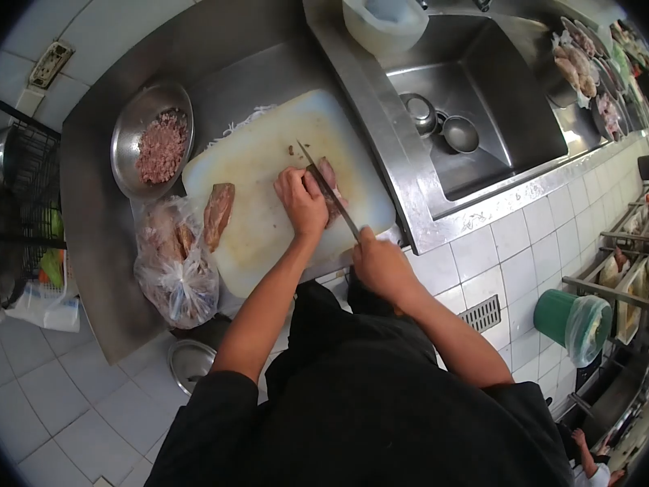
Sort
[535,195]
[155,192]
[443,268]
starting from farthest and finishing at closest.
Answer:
[443,268], [155,192], [535,195]

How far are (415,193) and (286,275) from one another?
265 mm

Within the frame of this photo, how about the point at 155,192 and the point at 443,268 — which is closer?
the point at 155,192

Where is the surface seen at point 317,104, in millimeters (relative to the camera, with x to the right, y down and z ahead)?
(-15, -300, 480)

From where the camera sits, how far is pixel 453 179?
744 mm

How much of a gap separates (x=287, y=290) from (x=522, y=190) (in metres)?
0.516

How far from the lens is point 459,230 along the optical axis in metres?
0.420

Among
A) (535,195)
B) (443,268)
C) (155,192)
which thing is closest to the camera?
(535,195)

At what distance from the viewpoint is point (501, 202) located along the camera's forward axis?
1.333 feet

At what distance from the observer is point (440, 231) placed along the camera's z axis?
42.1 cm

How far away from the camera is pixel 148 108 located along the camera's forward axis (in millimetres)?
449

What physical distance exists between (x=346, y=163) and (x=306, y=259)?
213mm

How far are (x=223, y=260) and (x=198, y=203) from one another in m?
0.140

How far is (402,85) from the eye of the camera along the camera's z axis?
0.708 m

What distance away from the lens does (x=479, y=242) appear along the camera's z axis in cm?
119.5

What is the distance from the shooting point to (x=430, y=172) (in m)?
0.431

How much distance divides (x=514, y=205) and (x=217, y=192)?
0.609 meters

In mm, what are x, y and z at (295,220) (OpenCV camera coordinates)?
(-51, -40, 438)

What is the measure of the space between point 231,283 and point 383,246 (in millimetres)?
331

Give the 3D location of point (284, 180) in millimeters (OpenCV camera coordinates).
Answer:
(-71, -112, 427)

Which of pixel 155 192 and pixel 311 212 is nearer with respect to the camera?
pixel 311 212

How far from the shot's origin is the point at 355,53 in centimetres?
39.1
